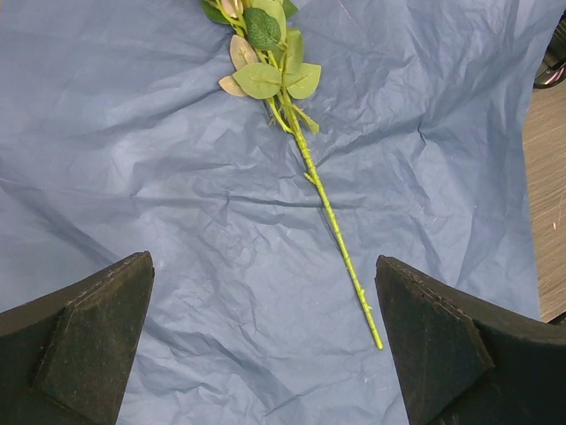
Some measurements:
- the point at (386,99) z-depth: 37.4 cm
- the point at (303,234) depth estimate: 36.4 cm
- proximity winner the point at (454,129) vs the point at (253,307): the point at (253,307)
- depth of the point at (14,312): 8.7 cm
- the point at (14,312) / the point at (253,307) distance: 26.6 cm
